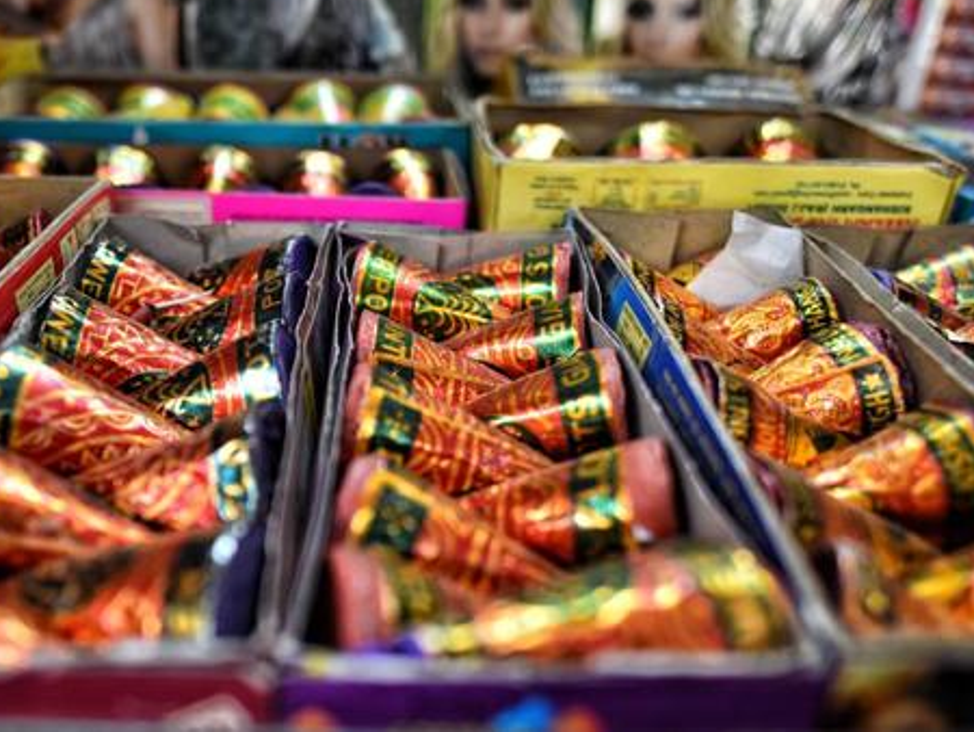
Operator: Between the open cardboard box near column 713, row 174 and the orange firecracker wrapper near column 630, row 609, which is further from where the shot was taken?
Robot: the open cardboard box
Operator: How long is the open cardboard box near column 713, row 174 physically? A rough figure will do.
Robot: about 21 centimeters
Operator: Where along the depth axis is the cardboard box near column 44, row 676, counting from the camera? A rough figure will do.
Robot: about 21 centimeters
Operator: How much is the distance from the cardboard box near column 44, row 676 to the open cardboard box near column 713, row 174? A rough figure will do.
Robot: about 36 centimeters
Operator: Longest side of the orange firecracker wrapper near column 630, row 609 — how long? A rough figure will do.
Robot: about 8 centimeters
